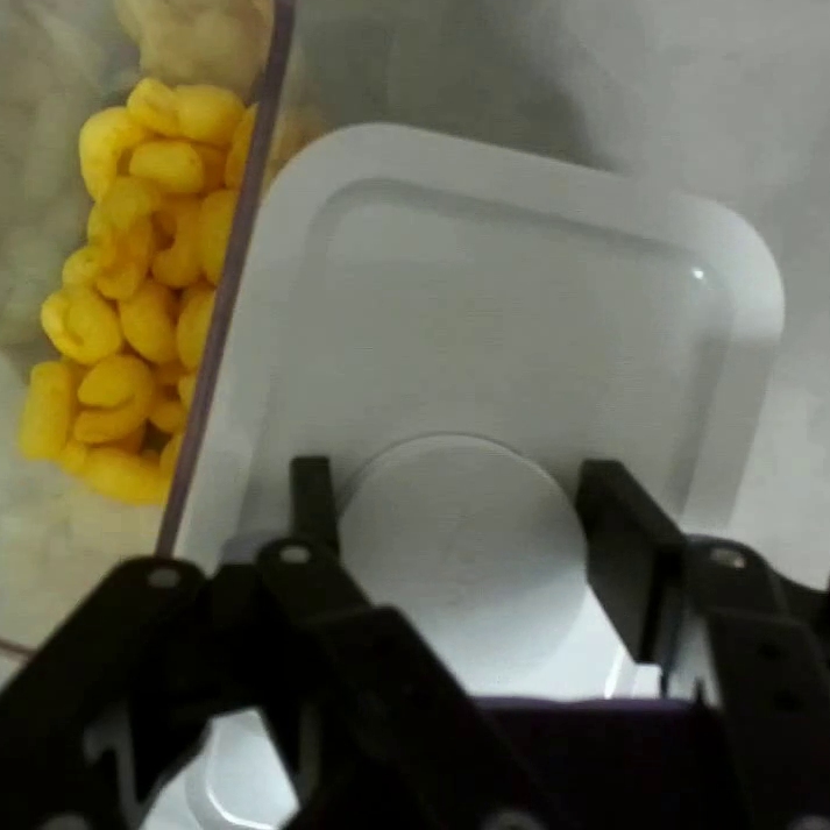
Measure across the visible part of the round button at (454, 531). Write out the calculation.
Real size ≈ 5.3 cm
Edge pixels: (377, 458), (570, 641)
Size in the image = √((570 − 377)² + (641 − 458)²) = 266 px
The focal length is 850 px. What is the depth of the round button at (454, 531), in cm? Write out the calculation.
Depth = focal length × real size / size in the image = 850 × 5.3 / 266 = 16.9 cm
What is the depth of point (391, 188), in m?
0.166
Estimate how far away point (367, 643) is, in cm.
9.7
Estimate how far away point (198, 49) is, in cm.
32.1
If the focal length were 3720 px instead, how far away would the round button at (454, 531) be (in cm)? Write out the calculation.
Depth = focal length × real size / size in the image = 3720 × 5.3 / 266 = 74.1 cm
